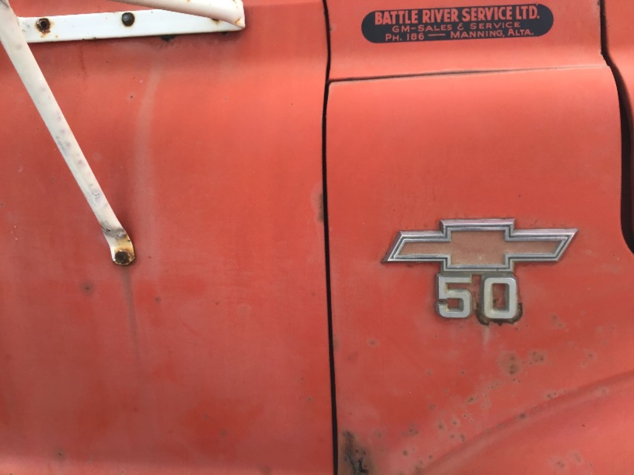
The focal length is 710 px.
Prompt: What's larger, the white metal bracket at <118, 24> or the number 50?
Response: the white metal bracket

Prompt: Need depth of the white metal bracket at <118, 24> from the camera. Roughly is fine.
Response: 70 cm

Prompt: How long is the dealer decal sticker at <458, 22> please? Roughly is fine.
Response: 18 cm

